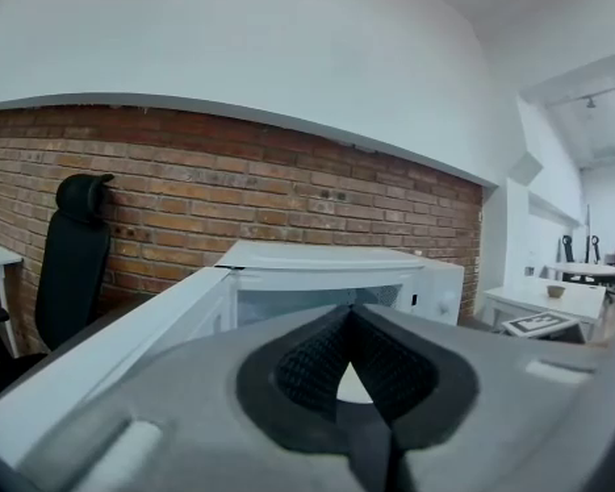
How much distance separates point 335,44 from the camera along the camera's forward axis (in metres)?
0.588

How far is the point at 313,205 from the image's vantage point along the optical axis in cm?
79.3

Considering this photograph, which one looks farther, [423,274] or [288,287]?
[423,274]

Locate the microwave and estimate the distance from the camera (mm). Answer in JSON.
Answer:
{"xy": [326, 272], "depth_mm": 305}

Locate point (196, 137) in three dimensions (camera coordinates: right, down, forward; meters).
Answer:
(-0.444, -0.391, 0.670)

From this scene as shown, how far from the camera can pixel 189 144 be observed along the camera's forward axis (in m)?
0.670

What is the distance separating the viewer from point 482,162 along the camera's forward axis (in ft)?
2.739

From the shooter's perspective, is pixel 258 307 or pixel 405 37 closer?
pixel 258 307

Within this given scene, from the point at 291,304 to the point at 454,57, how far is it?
1.733m

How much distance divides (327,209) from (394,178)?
0.388m

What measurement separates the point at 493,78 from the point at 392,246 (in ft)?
5.511

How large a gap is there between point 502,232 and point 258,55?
164.5 cm

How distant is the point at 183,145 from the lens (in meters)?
0.666

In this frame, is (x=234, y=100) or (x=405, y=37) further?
(x=405, y=37)

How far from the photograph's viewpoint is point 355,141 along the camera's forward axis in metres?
0.730

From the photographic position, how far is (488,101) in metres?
0.816

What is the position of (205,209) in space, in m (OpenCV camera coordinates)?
(-0.380, -0.123, 0.717)

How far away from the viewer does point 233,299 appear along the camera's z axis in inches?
10.88
